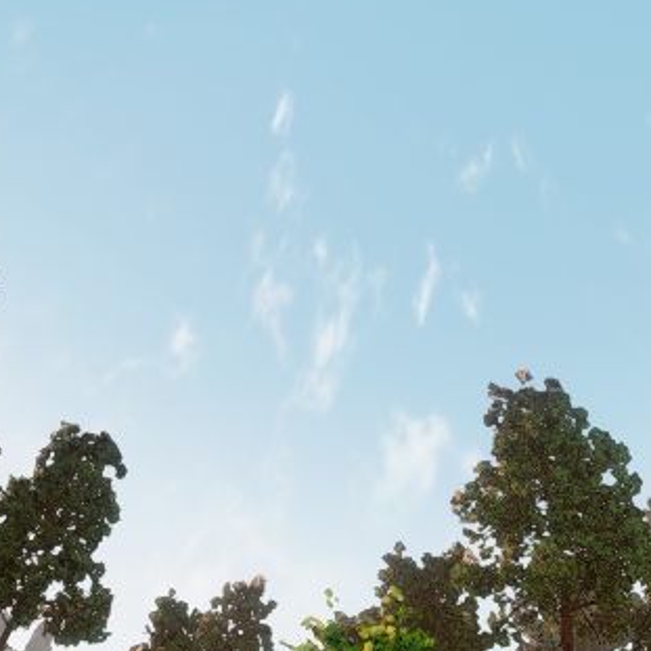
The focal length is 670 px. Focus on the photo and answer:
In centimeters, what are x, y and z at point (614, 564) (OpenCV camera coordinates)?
(2199, 1822, 4615)

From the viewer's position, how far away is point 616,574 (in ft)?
144

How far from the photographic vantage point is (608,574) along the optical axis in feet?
148

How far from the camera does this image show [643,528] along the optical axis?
45.6m

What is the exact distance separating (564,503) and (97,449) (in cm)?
3406

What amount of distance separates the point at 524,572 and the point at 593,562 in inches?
242

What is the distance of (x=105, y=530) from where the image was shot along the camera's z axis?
45071 mm

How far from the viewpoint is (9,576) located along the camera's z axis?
37.0 m

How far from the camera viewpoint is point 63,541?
4086cm

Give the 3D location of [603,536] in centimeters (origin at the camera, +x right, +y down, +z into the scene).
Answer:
(2155, 1644, 4738)

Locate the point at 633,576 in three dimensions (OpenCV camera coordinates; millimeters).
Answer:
(21001, 17180, 41089)

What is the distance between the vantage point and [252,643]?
52.3 m

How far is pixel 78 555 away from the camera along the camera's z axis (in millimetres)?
40712

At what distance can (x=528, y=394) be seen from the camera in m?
63.5

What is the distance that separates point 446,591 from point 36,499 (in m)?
33.8
